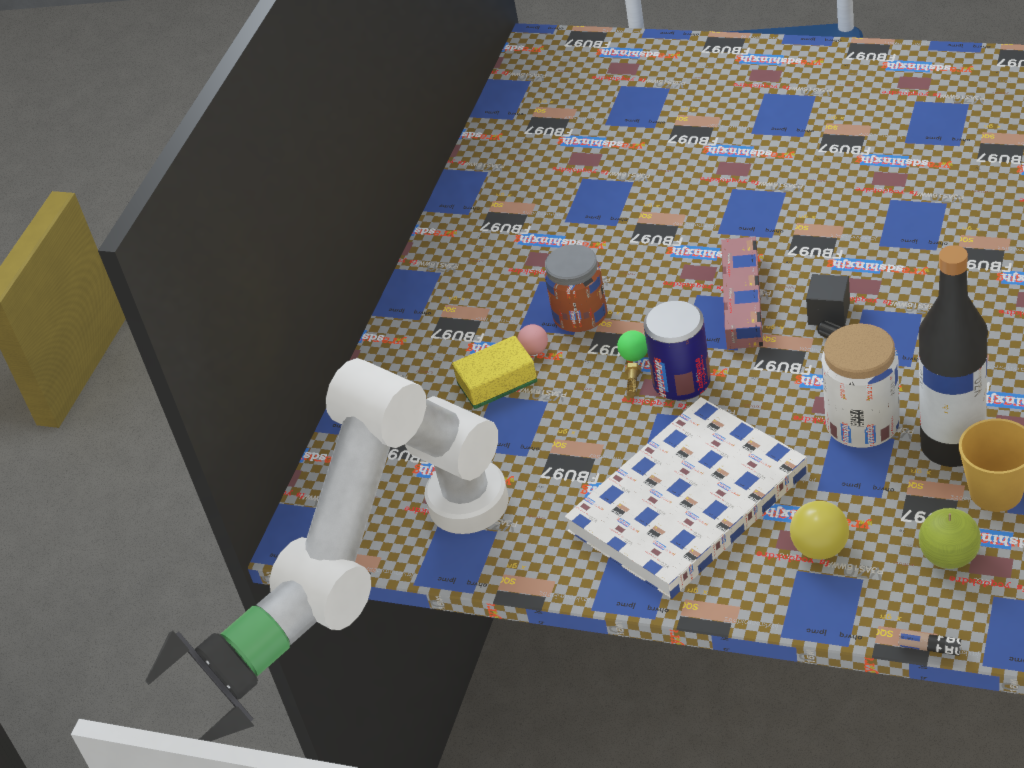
How far is the ball at x=632, y=346 located from the jar at x=575, y=288, in centimetres?

11cm.

how far away is the jar at x=575, y=288 from the camera in this shot
(in centimetres)

248cm.

What depth does the camera see the ball at x=632, y=346 at, in centimetres?

246cm.

What distance is there between the surface at x=98, y=231 and the can at x=677, y=350, in centimetres?

217cm.

